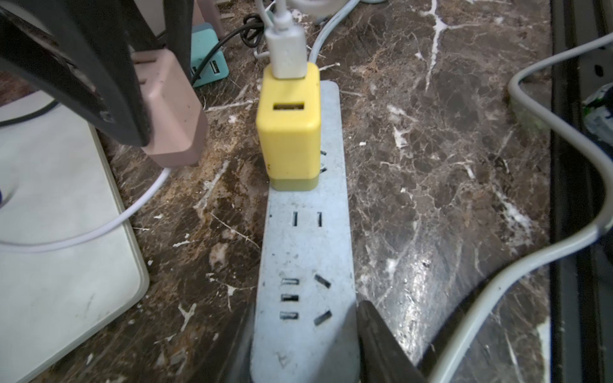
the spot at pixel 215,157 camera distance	6.8in
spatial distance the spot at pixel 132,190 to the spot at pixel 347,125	6.9in
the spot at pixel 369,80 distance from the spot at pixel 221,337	8.5in
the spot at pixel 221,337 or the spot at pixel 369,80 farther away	The spot at pixel 369,80
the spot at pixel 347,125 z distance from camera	7.2in
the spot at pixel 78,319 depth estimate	4.5in
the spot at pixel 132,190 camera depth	6.3in
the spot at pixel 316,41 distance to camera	7.7in
